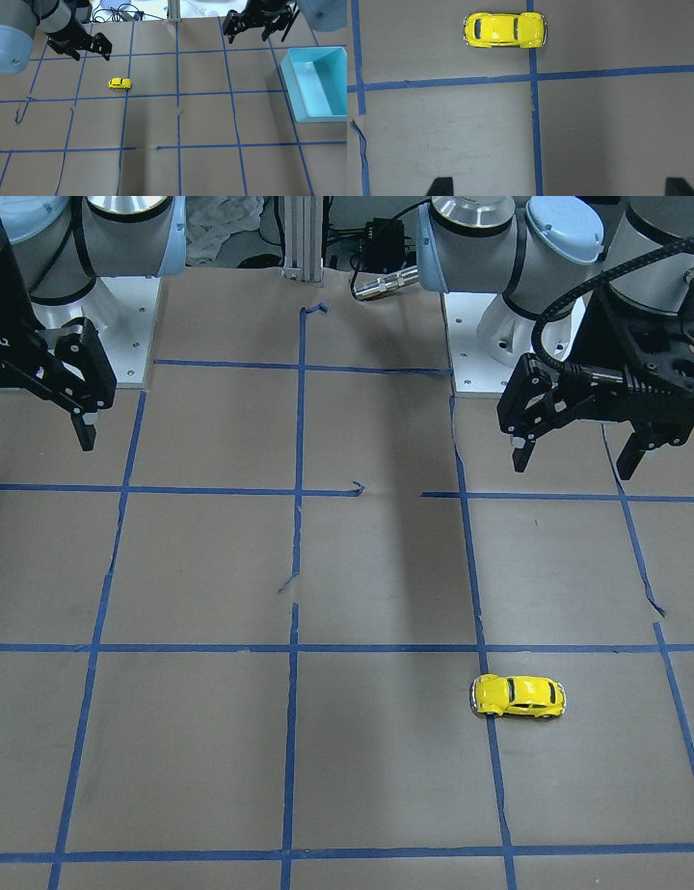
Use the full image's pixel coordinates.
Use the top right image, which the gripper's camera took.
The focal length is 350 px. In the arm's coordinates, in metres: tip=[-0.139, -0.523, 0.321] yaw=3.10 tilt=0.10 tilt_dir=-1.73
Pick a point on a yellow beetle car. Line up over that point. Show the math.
Yellow beetle car: at (505, 30)
Spot straight below the gripper: (536, 101)
Error right in the picture ~ -0.040 m
Error up in the picture ~ 0.097 m
Picture right, in the arm's axes = (cos(yaw), sin(yaw)) = (cos(3.10), sin(3.10)) = (-0.999, 0.042)
Picture up, in the arm's axes = (-sin(yaw), cos(yaw)) = (-0.042, -0.999)
Move = error right * picture right + error up * picture up = -0.040 * (-0.999, 0.042) + 0.097 * (-0.042, -0.999) = (0.036, -0.099) m
Target = tip + move = (-0.139, -0.523) + (0.036, -0.099) = (-0.103, -0.622) m
Distance to move = sqrt(0.036**2 + (-0.099)**2) = 0.105 m
Lined up already (within 0.02 m)? 0.105 >= 0.02, so no
